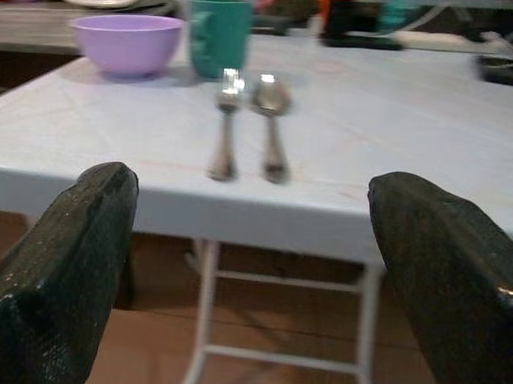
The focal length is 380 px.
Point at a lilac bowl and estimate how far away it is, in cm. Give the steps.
Location: (144, 52)
Edges: (79, 45), (177, 45)
Span in the image = 177 - 79 = 98 px
Actual span: about 11.4 cm
Depth = focal length * actual span / span in the image = 380 * 11.4 / 98 = 44.2 cm
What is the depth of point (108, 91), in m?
0.427
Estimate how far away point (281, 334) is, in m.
0.935
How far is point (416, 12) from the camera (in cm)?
78.9
